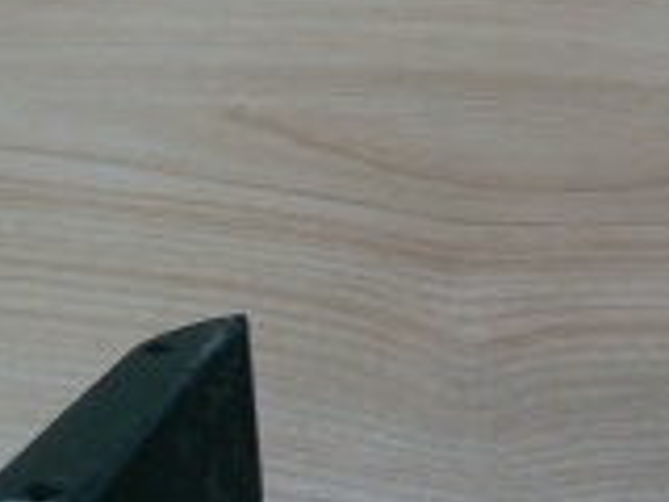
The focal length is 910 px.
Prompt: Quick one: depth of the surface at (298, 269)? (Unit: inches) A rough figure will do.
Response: approximately 7 in

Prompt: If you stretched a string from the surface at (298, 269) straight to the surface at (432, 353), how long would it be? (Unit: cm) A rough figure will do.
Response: approximately 3 cm

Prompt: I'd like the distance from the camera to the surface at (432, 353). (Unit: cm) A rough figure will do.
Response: approximately 15 cm

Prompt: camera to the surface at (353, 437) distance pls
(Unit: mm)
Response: approximately 147 mm

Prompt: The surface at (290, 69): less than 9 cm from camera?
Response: nope

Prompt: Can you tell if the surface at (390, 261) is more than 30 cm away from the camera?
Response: nope

